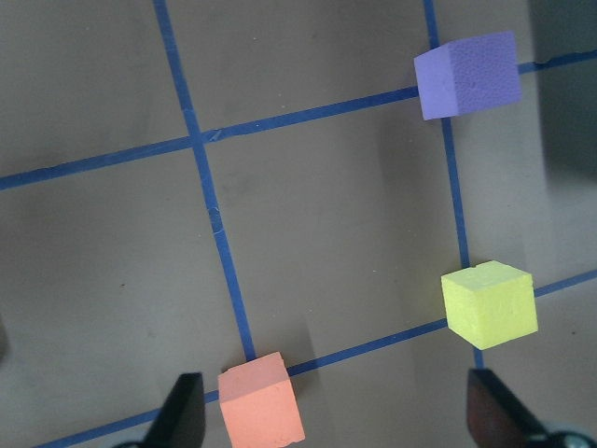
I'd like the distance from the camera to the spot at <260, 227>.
about 15.8 in
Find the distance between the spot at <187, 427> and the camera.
about 4.9 in
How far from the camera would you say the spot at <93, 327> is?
about 15.1 in
